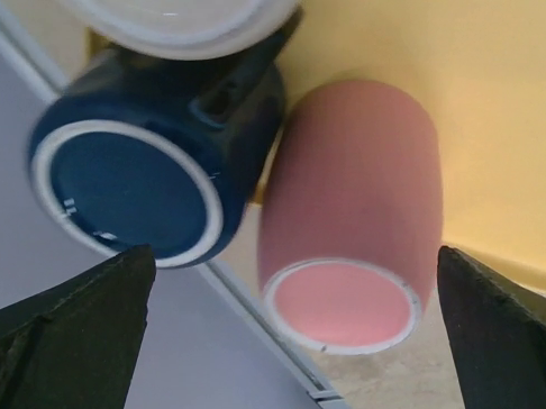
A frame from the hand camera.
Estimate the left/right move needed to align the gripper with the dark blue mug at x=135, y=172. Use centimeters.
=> Left by 5.6 cm
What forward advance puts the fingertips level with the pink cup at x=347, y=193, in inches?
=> Around 1.1 in
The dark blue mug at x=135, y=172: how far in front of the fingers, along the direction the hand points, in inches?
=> Around 1.2 in
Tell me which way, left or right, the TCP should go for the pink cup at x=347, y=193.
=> Right
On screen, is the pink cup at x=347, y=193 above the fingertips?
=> Yes
